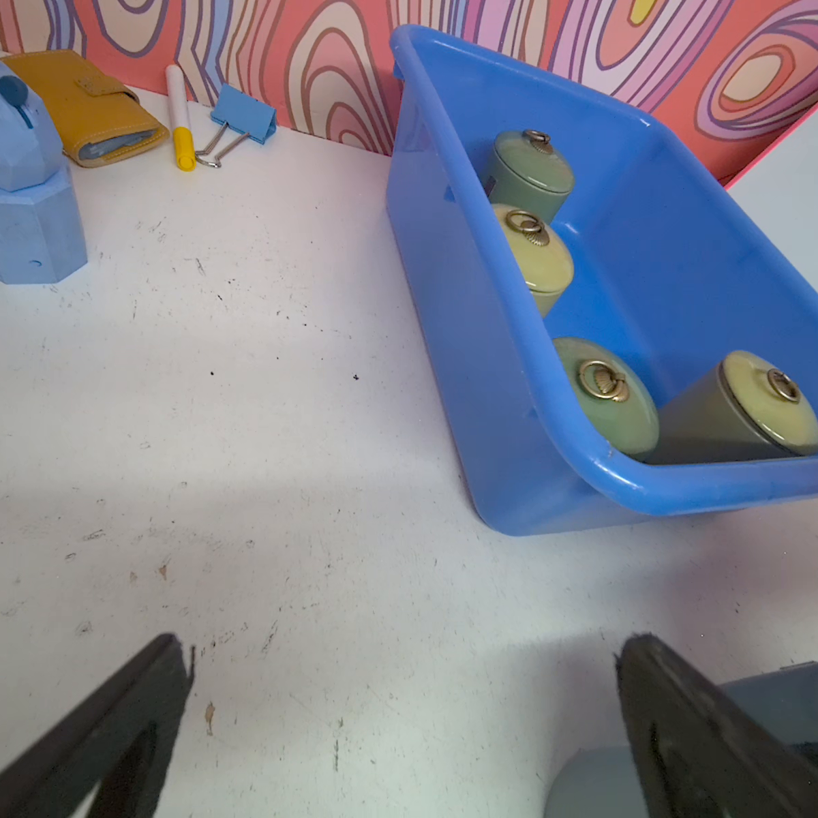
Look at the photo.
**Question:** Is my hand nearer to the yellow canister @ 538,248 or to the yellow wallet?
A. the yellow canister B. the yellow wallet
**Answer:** A.

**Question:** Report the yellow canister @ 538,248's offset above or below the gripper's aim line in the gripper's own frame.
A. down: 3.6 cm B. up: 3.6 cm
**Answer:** B.

